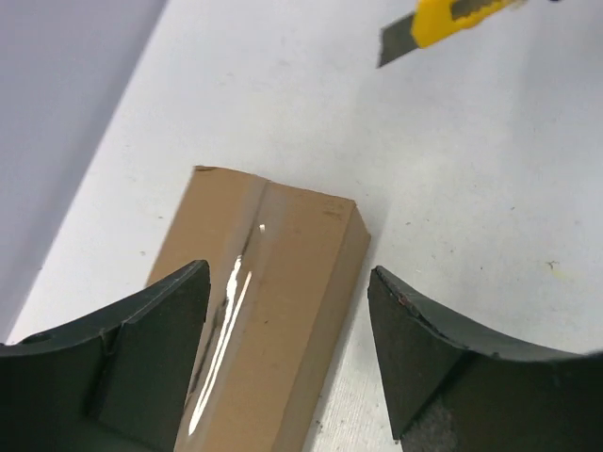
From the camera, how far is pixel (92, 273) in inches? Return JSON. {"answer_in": 18.4}
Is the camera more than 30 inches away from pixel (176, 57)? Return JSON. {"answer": false}
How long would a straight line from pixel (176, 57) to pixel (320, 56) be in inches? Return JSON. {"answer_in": 8.5}
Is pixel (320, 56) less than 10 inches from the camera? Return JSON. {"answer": false}
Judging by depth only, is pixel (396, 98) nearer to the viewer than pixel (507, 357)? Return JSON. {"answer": false}
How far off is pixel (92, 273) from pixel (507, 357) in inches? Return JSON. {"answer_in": 19.9}
